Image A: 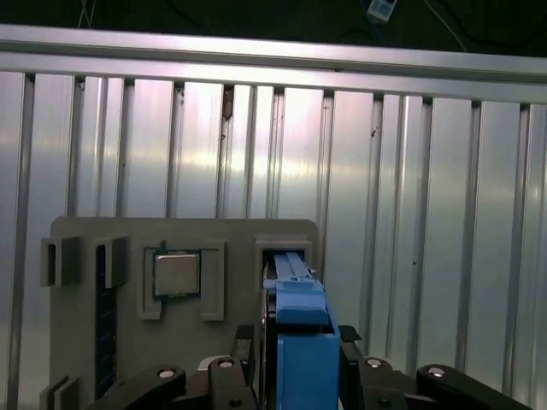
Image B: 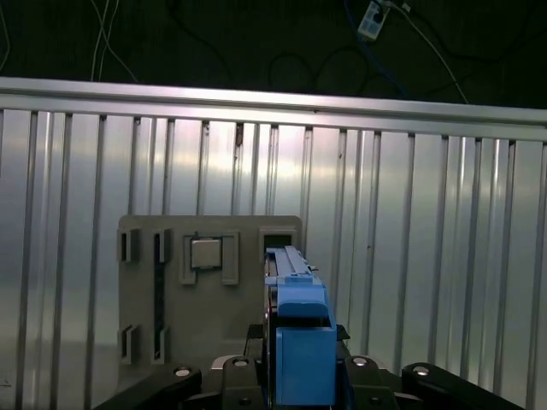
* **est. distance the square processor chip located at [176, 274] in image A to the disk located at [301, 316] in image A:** 6.5 inches.
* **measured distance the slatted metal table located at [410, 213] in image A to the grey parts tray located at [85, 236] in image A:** 10.1 inches.
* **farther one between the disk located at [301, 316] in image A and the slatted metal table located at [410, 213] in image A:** The slatted metal table.
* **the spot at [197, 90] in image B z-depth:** 15.4 inches.
